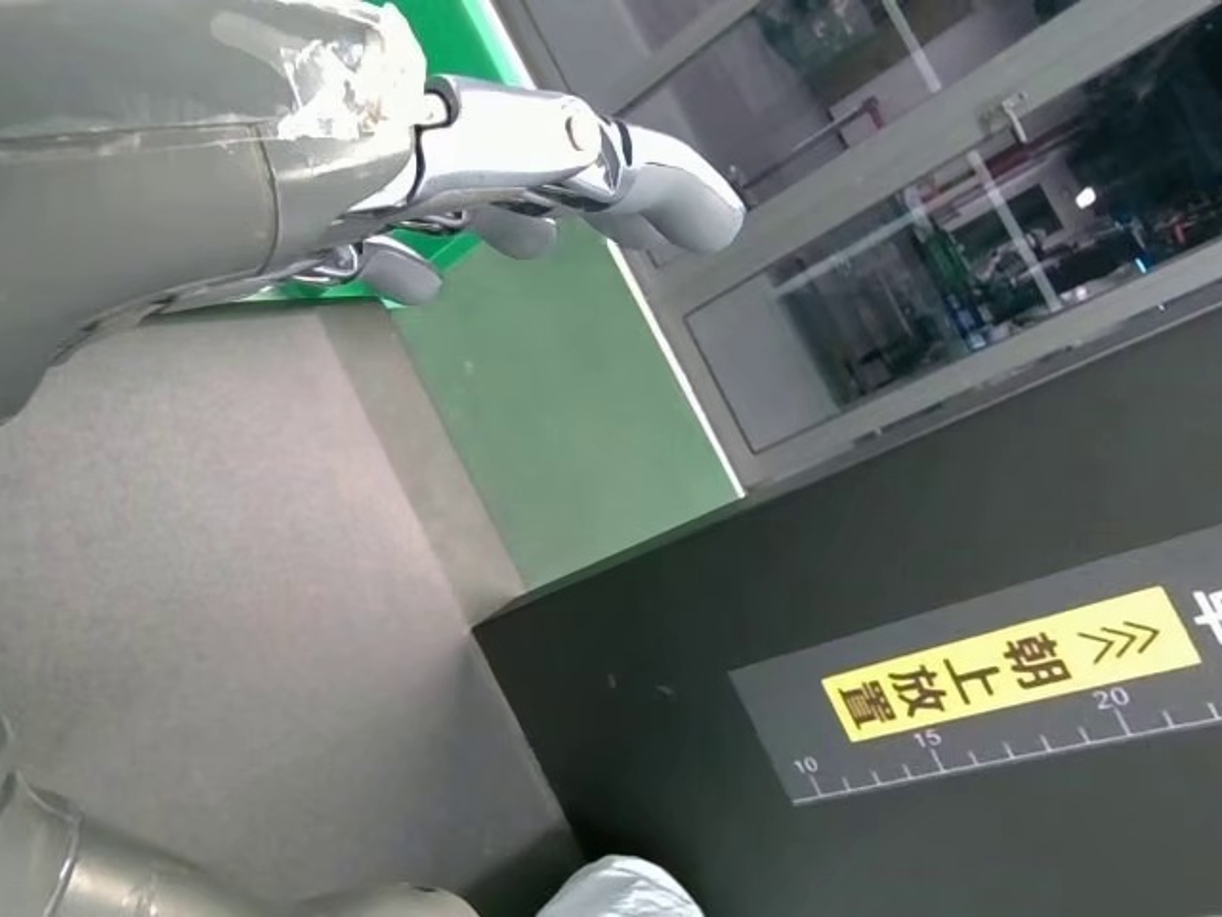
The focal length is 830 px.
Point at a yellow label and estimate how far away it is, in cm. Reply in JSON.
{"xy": [1112, 640], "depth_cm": 21.5}
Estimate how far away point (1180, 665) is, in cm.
20.8
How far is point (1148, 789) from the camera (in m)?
0.217
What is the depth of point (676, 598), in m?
0.278
